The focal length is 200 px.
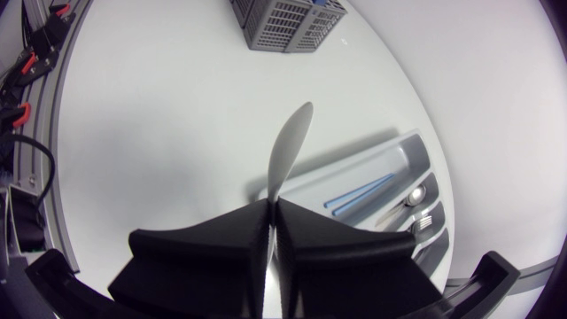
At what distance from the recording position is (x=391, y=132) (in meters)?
0.386

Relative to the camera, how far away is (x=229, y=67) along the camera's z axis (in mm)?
286

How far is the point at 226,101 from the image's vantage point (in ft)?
0.868

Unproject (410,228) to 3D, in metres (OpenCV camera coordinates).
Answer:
(0.270, 0.158, 0.314)

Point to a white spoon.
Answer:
[290,145]

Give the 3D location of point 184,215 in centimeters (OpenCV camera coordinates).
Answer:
(-10.0, 7.3, 19.8)

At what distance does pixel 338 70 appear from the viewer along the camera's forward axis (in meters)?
0.386

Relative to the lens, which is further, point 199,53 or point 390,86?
point 390,86

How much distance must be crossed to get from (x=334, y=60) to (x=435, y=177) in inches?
13.01

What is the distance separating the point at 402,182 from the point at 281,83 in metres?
0.290

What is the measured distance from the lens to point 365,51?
0.476 metres

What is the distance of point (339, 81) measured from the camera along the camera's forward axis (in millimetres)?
372

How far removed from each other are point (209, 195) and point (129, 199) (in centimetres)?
9.6

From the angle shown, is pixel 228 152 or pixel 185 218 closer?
pixel 185 218

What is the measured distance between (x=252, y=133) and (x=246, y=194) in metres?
0.080

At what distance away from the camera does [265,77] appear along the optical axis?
0.997ft

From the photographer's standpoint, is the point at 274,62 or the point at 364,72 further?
the point at 364,72

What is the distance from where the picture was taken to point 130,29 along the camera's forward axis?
24.2cm
